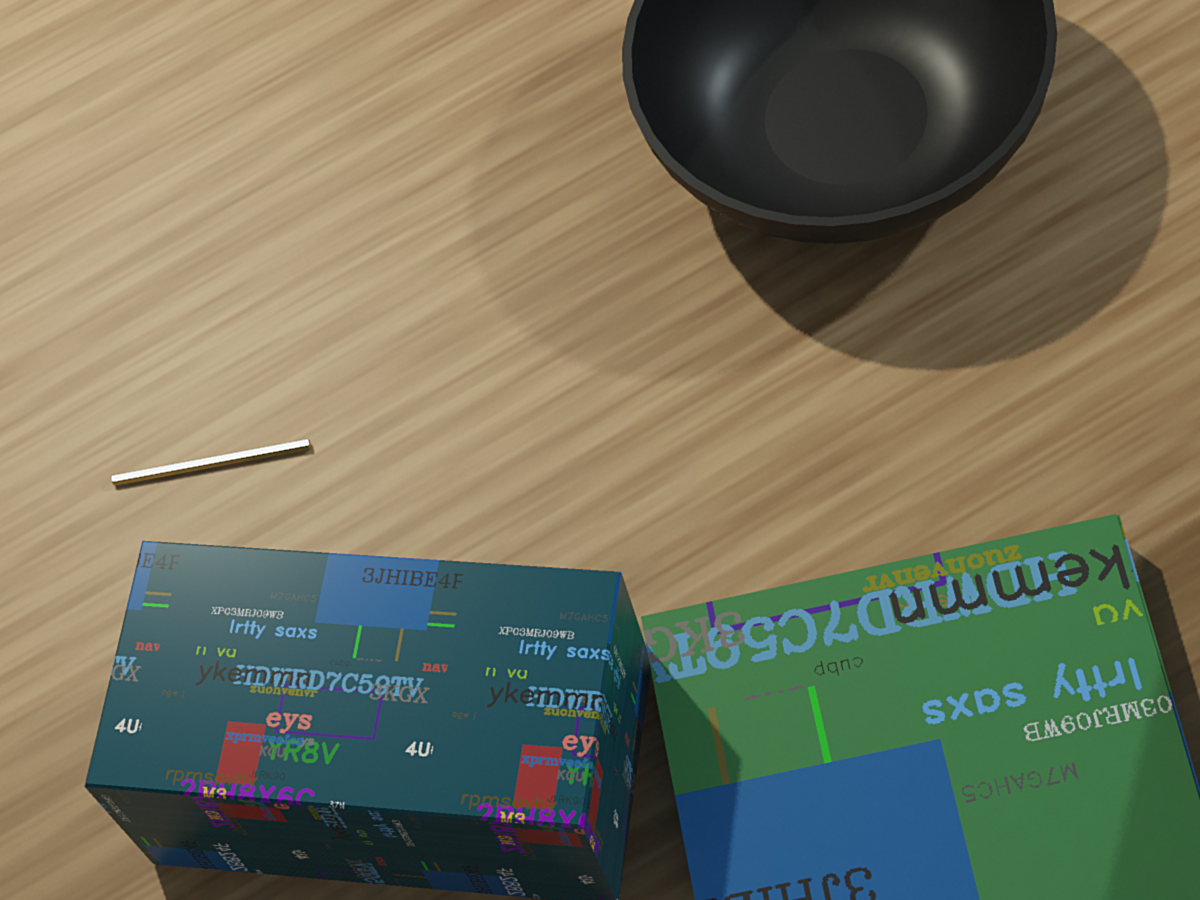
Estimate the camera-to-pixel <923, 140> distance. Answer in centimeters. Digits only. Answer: 85.9
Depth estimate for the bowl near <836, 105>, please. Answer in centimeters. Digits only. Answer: 87.0
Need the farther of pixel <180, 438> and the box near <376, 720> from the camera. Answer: pixel <180, 438>
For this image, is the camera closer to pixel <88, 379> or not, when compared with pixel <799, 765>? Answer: no
